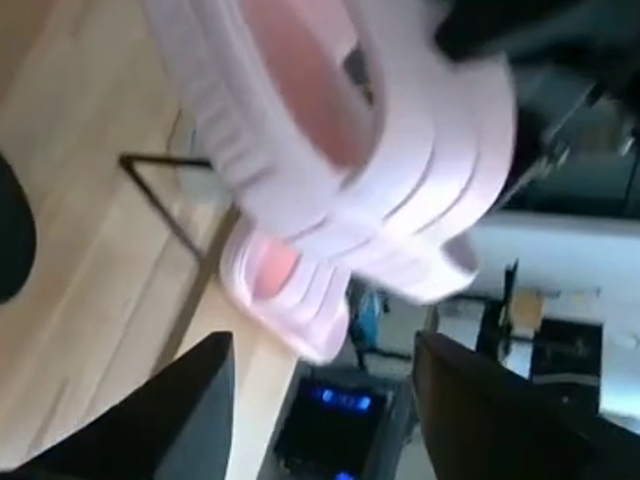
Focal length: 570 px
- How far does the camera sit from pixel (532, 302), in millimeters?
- 3391 millimeters
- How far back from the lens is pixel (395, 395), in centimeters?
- 313.4 centimeters
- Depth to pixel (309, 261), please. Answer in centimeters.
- 43.8 centimeters
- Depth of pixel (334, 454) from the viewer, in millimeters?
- 2982 millimeters
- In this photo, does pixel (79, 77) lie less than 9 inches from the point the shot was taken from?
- nope
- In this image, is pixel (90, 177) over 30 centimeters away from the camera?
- yep
